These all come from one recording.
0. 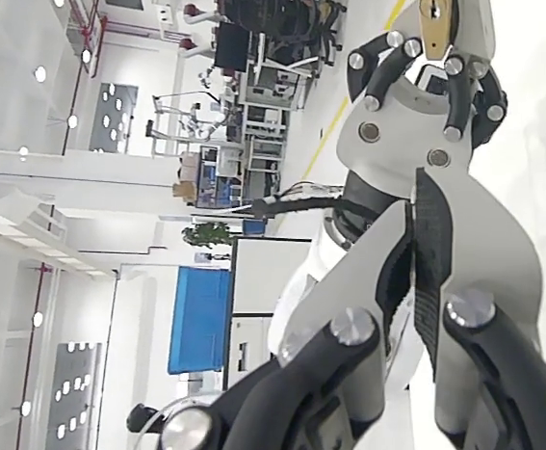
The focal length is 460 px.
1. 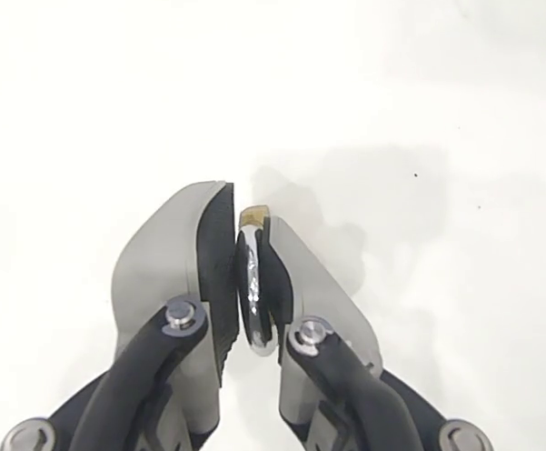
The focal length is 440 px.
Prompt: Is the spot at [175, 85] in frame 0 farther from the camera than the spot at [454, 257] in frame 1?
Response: Yes

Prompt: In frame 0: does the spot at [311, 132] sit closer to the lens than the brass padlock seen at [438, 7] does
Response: No

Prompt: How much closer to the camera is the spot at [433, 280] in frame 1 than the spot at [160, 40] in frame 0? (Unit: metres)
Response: 6.83 metres

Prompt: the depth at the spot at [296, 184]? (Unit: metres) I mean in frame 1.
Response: Approximately 0.17 metres

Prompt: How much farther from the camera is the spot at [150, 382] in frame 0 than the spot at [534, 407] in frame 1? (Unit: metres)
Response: 6.54 metres

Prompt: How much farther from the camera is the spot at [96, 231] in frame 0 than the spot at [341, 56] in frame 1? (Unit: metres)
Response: 6.78 metres

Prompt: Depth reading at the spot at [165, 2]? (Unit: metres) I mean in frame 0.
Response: Approximately 6.71 metres

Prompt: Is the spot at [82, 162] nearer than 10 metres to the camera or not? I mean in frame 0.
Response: Yes

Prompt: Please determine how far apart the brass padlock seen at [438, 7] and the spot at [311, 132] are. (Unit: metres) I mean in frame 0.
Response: Approximately 5.15 metres

